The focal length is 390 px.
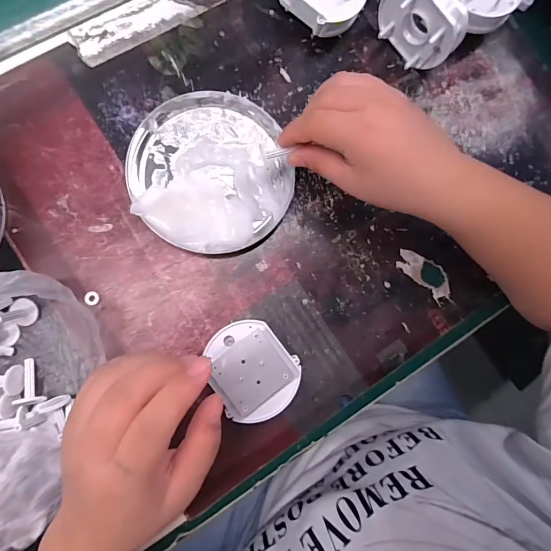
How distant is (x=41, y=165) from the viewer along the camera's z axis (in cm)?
30.1

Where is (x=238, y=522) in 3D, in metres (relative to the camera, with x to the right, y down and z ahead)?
(-0.042, 0.281, 0.439)

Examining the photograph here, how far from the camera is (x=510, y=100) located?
1.163 ft

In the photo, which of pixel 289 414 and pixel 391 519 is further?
pixel 289 414

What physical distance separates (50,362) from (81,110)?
0.653 ft

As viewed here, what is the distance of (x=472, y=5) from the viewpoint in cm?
32.2

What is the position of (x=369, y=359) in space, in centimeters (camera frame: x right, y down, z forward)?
(7.5, 6.8, 31.1)

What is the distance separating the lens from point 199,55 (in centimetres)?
32.6

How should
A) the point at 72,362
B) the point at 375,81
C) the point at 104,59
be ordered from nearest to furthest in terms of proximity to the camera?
the point at 375,81
the point at 72,362
the point at 104,59

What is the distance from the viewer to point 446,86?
1.142 ft

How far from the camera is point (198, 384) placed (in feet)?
0.589

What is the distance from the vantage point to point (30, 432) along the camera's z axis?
260 mm

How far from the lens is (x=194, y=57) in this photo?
325 mm

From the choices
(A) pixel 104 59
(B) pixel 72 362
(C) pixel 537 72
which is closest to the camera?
(B) pixel 72 362

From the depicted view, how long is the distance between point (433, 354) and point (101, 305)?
0.270 metres

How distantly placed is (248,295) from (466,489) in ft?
0.649

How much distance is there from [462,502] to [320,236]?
0.678ft

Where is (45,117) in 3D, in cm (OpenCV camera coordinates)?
(-18.3, -12.6, 30.7)

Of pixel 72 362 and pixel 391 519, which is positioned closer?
pixel 391 519

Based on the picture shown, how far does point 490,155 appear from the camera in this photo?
1.122ft

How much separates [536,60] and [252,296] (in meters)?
0.347

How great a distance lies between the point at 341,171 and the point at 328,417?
18.8 centimetres

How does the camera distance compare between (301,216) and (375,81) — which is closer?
(375,81)
